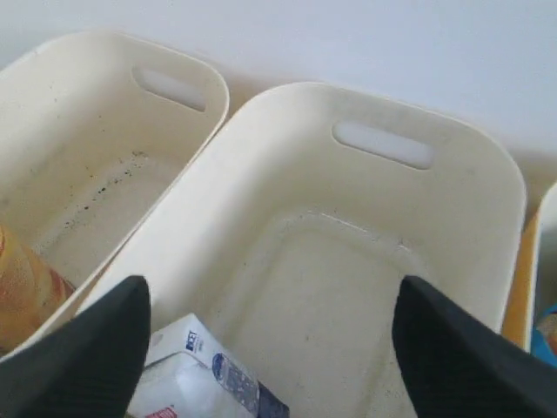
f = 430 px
Find the depth of the white-and-blue gable-topped carton at pixel (204, 370). Give it in centimeters. Answer in a sentence. It's 23.4 cm away.
For the fingers to point straight at the white-and-blue gable-topped carton at pixel (204, 370), how much horizontal and vertical travel is needed? Give it in centimeters. Answer in a sentence. 3.7 cm to the left and 10.1 cm down should do it.
